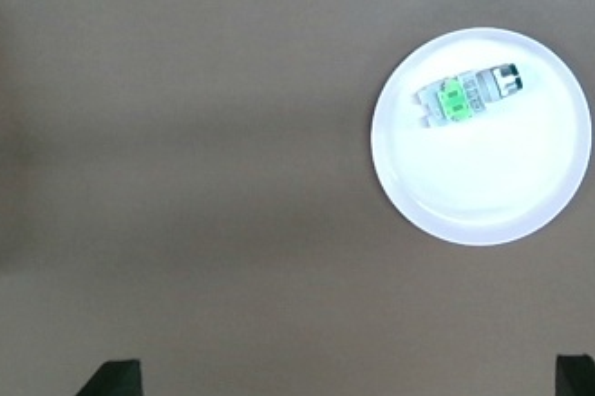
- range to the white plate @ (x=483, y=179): 23.9 inches.
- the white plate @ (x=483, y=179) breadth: 7.3 inches.
